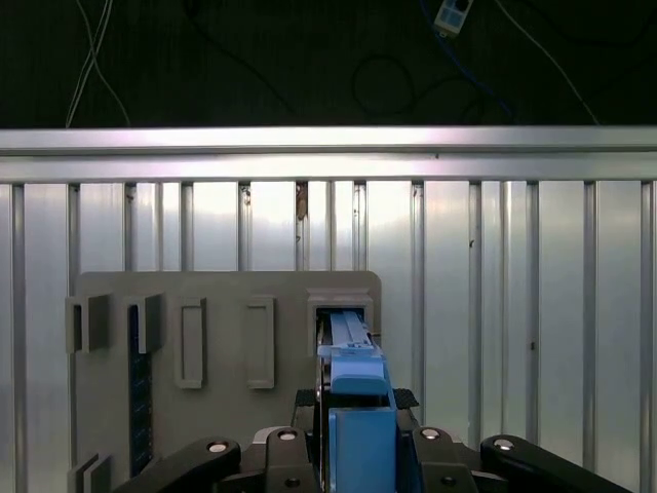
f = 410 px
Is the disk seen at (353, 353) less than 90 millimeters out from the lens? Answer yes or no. no
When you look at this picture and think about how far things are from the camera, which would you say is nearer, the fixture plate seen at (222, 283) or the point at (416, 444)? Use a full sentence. In the comparison between the fixture plate seen at (222, 283) and the point at (416, 444), the closer to the camera is the point at (416, 444).
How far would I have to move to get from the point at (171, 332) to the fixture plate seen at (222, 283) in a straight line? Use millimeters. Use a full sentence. The point at (171, 332) and the fixture plate seen at (222, 283) sit about 47 millimeters from each other.
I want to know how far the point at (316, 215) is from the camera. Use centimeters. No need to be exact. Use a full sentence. The camera is separated from the point at (316, 215) by 28 centimeters.
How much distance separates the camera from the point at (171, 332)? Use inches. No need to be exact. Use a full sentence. The point at (171, 332) appears at a camera distance of 11 inches.
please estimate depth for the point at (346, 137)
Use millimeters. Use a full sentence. Measured from the camera, the point at (346, 137) is 280 millimeters away.
